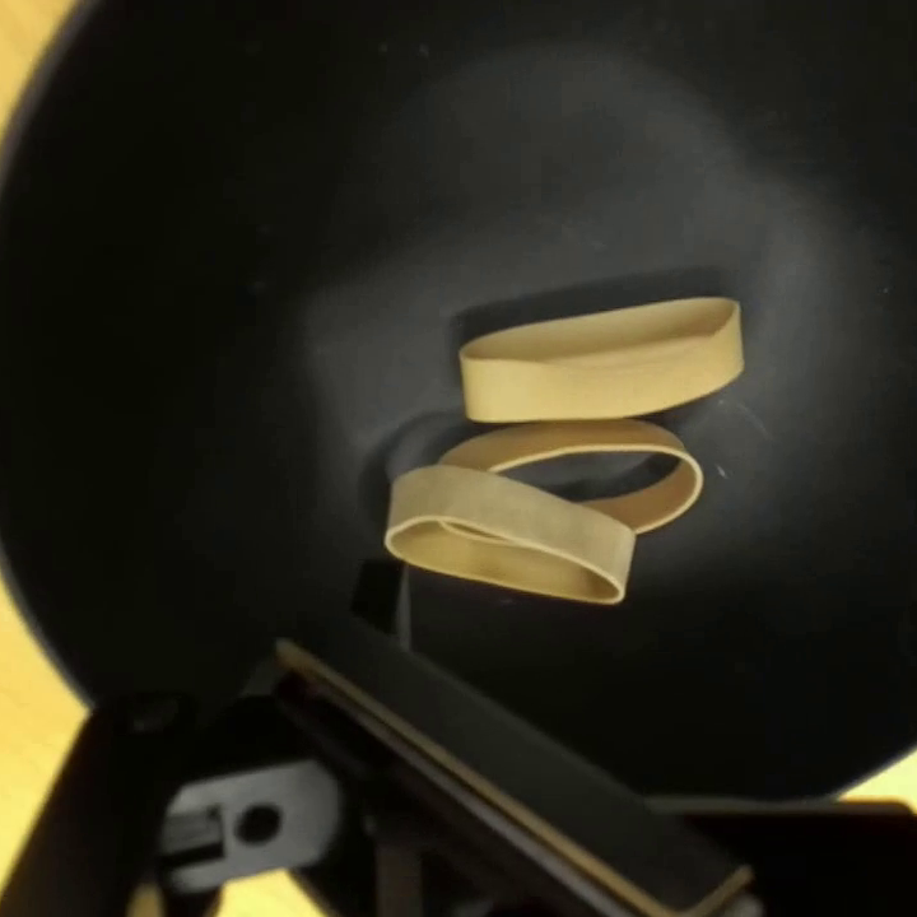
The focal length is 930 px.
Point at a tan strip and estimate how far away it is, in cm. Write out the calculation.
Location: (629, 361)
Edges: (463, 390), (741, 343)
Span in pixels = sqrt((741 - 463)**2 + (390 - 343)**2) = 282 px
Physical span ~ 5.4 cm
Distance from the camera = focal length * physical span / span in pixels = 930 * 5.4 / 282 = 17.8 cm
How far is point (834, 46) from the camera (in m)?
0.15
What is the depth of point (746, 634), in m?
0.19
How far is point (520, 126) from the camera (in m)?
0.16
